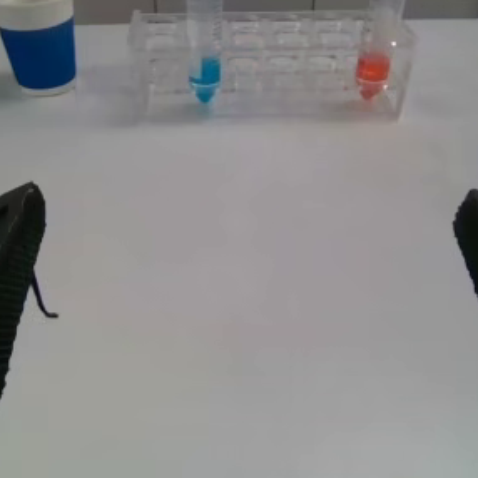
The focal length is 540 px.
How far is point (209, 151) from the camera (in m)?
0.443
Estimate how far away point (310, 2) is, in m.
1.351
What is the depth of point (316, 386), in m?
0.279
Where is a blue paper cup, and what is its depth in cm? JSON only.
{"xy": [32, 10], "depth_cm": 46.5}
